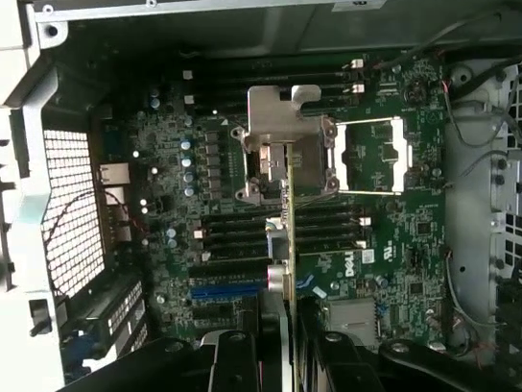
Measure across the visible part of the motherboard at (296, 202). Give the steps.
Real size ≈ 29.0 cm
Opposite edges: (130, 209), (445, 196)
Size in pixels = √((445 - 130)² + (209 - 196)²) = 315 px
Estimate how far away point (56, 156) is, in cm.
24.6
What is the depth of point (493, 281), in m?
0.38
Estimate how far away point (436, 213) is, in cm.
35.3
